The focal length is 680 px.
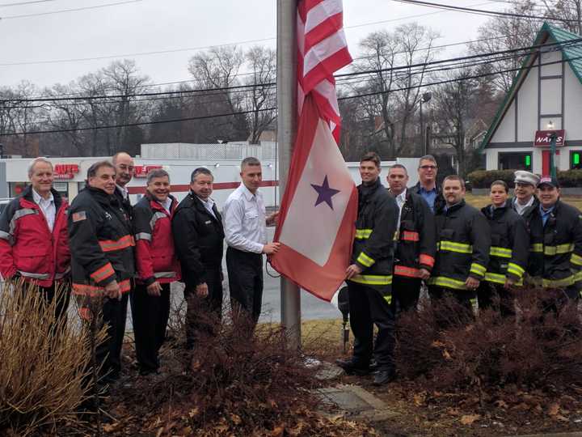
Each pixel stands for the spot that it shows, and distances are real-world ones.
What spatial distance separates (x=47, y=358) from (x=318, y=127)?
10.5 feet

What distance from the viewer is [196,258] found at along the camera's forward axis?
6371 mm

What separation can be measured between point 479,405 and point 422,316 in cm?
99

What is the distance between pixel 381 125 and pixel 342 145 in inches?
440

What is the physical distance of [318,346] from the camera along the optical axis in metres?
7.85

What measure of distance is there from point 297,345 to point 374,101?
186 ft

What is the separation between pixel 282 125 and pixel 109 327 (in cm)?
249

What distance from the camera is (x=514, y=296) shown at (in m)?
6.48

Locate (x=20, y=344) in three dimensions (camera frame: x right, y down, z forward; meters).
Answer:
(-1.72, 0.80, 4.32)

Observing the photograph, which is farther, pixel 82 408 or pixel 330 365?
pixel 330 365

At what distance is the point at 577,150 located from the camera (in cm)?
4116

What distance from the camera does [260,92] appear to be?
5147 centimetres

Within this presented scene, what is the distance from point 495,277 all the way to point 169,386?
12.0 feet

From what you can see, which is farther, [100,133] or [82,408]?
[100,133]

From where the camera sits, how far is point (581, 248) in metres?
6.83

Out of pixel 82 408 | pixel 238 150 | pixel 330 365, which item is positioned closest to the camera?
pixel 82 408

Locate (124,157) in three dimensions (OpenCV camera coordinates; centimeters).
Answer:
(-173, -63, 704)

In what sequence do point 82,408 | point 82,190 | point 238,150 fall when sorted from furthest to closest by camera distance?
point 238,150
point 82,190
point 82,408

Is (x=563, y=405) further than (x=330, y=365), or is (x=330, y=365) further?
(x=330, y=365)

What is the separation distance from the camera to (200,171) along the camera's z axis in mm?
6758

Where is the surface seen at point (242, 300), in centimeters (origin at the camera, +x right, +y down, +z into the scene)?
(-48, 81, 670)

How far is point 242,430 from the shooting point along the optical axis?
4594 mm

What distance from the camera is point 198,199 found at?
6656 mm
